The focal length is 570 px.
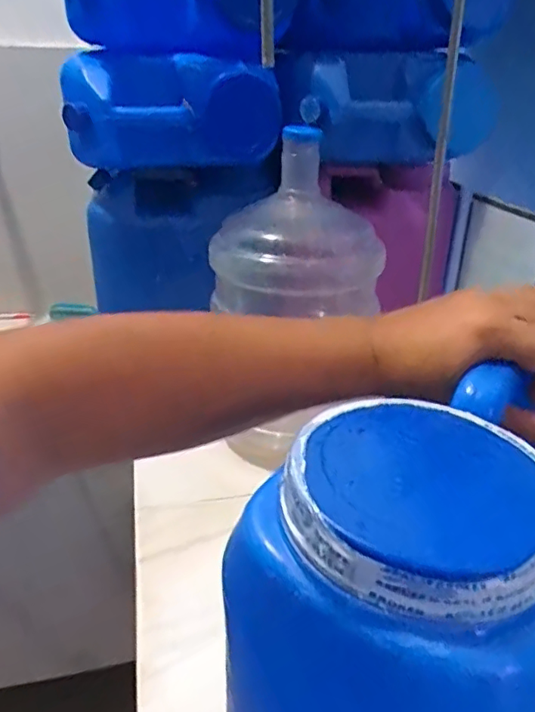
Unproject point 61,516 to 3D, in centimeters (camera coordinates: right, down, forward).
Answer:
(-38.1, 29.7, 105.0)

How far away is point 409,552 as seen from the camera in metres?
0.207

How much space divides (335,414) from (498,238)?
78.3 cm

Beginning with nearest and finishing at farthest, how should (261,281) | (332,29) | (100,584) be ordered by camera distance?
(261,281)
(332,29)
(100,584)

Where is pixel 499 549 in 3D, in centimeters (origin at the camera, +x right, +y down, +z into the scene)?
(8.8, 7.3, 21.2)

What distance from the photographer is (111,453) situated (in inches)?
13.17

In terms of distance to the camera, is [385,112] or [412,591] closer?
[412,591]

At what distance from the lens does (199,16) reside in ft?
2.727

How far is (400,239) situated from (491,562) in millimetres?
914

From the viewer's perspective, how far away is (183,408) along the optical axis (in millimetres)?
343

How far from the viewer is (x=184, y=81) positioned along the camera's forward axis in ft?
2.915

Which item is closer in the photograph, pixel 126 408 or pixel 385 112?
pixel 126 408

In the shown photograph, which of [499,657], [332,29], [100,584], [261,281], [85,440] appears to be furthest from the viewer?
[100,584]

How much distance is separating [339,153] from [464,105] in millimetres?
212

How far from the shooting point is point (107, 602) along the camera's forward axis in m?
1.141

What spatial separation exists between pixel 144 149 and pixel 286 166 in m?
0.256

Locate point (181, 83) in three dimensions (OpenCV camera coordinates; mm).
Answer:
(-133, -424, 887)

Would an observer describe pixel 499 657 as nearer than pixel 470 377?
Yes

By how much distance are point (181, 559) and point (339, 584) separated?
1.817 feet

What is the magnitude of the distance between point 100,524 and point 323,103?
0.843 metres

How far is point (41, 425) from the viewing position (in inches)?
12.09

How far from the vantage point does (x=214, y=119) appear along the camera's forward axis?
0.879 m

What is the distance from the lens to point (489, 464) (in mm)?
253
